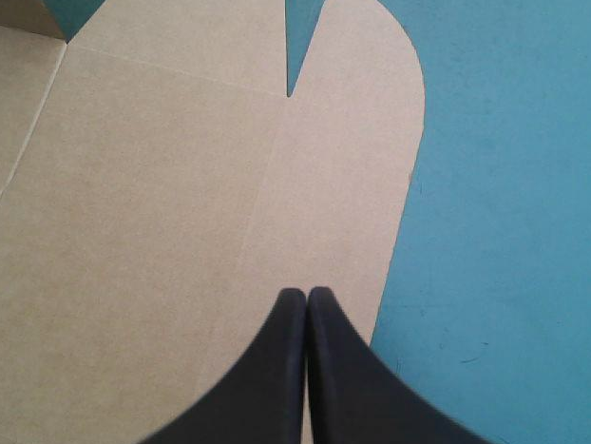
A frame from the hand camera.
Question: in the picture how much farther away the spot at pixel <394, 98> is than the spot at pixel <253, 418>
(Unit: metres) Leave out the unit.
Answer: 0.273

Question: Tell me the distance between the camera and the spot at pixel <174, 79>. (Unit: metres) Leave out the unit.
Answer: 0.354

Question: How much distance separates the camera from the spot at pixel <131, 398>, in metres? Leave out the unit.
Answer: 0.314

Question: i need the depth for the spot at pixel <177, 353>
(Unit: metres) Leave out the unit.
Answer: 0.318

